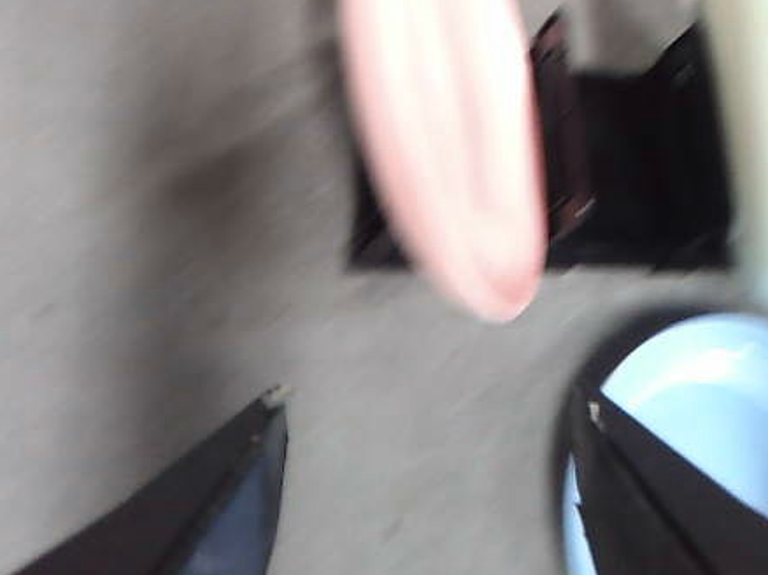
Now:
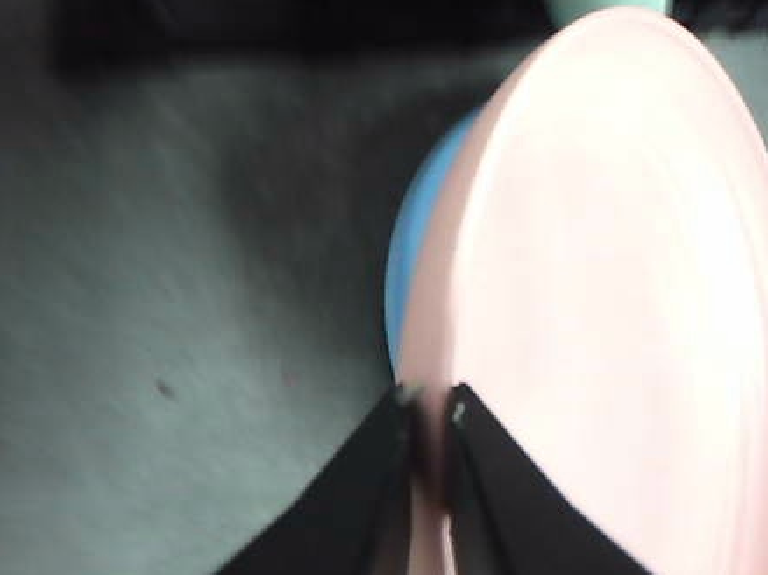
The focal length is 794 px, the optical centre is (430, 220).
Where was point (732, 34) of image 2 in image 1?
out of view
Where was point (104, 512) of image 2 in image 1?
out of view
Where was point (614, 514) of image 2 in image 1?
out of view
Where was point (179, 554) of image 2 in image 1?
out of view
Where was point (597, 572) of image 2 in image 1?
on the gripper
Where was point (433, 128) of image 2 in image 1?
[623, 335]
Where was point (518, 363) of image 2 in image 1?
hidden
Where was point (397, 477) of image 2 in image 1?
on the gripper
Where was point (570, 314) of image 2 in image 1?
hidden
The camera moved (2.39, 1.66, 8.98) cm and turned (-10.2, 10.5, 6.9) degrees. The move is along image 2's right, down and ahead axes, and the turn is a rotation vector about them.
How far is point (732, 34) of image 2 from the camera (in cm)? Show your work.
In image 1: out of view, so can't triangulate
Depth ≈ 45.5 cm
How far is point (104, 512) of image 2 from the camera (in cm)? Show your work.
In image 1: out of view, so can't triangulate
Depth ≈ 26.6 cm
